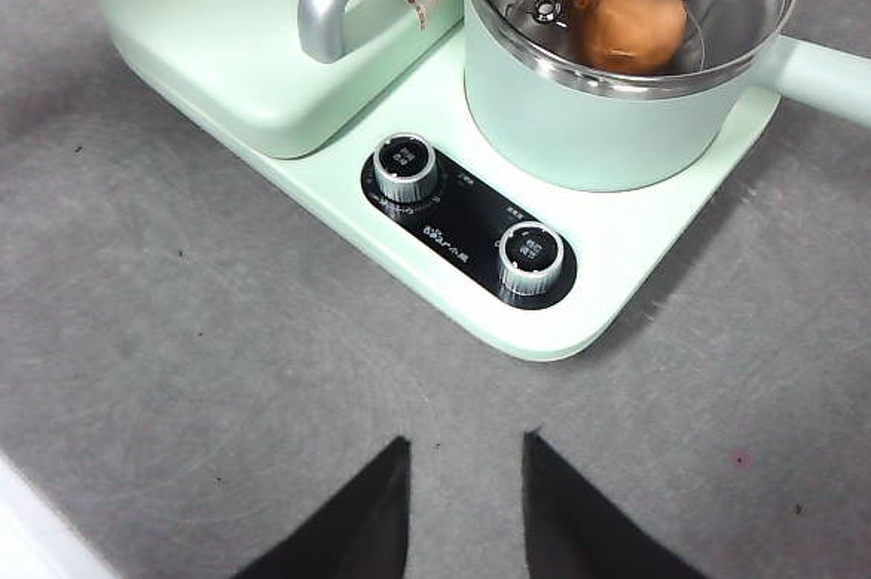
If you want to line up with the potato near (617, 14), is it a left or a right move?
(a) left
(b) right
b
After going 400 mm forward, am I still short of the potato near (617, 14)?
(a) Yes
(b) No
b
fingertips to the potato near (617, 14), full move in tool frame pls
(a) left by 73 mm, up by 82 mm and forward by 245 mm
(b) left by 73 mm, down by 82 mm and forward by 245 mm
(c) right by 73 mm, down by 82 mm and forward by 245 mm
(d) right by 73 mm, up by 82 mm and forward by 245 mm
d
